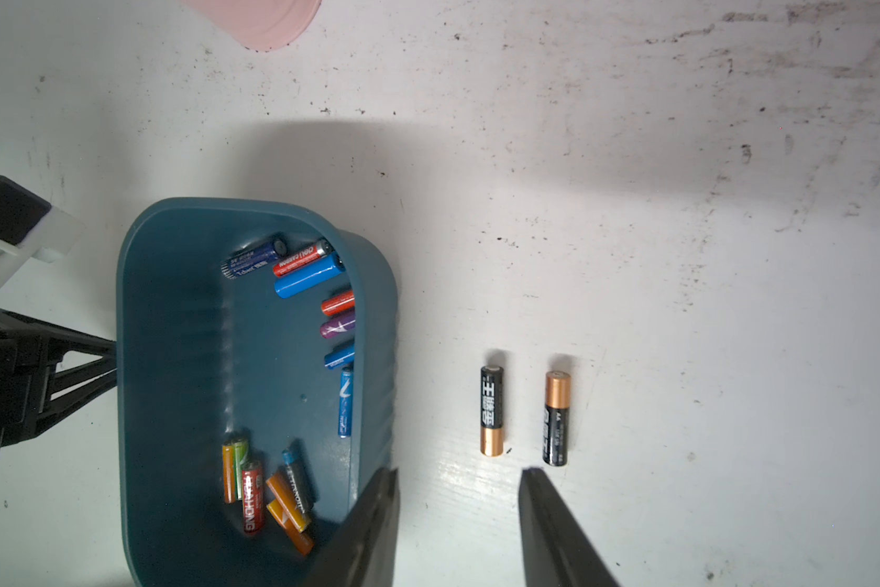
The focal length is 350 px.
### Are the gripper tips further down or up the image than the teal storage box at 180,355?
The gripper tips are further down in the image.

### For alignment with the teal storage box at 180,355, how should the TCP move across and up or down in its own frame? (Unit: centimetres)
Shift 18.8 cm left and 6.0 cm down.

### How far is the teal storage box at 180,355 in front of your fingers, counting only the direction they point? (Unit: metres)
Around 0.134 m forward.

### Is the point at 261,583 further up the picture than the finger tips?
No.

